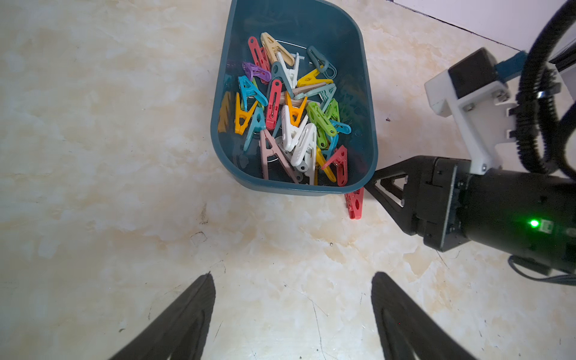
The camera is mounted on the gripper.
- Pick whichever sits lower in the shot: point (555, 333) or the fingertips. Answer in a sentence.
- In the shot, point (555, 333) appears lower than the fingertips.
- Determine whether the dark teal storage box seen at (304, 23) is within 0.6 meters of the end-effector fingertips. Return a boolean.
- true
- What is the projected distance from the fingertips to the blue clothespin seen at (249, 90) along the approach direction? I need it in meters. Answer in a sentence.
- Looking down the gripper's axis, the fingertips are behind the blue clothespin seen at (249, 90) by 0.189 meters.
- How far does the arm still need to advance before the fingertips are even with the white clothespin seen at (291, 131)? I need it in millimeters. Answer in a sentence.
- In the pointing direction, the distance still to close between the jaws and the white clothespin seen at (291, 131) is 154 millimeters.
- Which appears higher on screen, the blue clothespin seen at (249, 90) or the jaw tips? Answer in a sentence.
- In the picture, the blue clothespin seen at (249, 90) appears higher than the jaw tips.
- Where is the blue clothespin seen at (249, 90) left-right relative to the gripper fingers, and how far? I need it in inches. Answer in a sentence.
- The lateral offset of the blue clothespin seen at (249, 90) from the gripper fingertips is 1.8 inches left.
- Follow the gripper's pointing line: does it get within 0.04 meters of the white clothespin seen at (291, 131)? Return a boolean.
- true
